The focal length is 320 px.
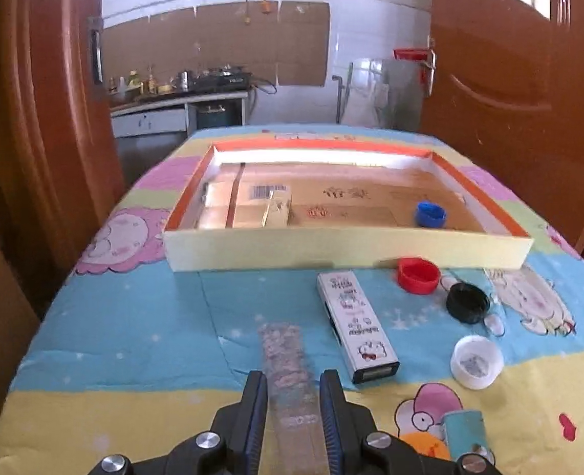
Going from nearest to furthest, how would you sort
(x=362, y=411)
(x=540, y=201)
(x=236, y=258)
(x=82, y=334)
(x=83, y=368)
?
(x=362, y=411), (x=83, y=368), (x=82, y=334), (x=236, y=258), (x=540, y=201)

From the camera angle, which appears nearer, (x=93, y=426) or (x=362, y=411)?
(x=362, y=411)

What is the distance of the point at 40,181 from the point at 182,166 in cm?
21.7

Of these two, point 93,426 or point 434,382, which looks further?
point 434,382

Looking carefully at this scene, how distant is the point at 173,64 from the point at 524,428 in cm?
243.5

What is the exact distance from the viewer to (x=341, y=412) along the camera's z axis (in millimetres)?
84

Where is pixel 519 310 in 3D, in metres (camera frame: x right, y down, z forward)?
(0.172, 0.046, 0.187)

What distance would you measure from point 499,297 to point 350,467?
0.198 m

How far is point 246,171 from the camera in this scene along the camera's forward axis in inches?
14.37

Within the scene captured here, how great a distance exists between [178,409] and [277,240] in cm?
12.0

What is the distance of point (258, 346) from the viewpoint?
0.159 m

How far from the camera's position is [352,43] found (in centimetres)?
191.8

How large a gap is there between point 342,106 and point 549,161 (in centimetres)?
175.9

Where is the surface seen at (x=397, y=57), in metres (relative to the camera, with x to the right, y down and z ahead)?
(0.610, -1.110, 1.591)

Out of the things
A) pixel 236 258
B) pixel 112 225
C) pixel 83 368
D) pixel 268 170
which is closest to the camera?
pixel 83 368

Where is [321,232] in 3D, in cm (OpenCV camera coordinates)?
(1.9, -0.3, 20.4)

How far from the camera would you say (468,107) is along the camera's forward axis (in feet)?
2.699

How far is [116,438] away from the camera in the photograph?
0.348ft

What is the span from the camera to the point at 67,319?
16.7cm

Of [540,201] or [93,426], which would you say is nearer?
[93,426]

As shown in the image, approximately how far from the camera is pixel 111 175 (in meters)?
0.316

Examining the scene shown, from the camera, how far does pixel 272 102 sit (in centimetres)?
206.2

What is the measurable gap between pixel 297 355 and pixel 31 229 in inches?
10.42
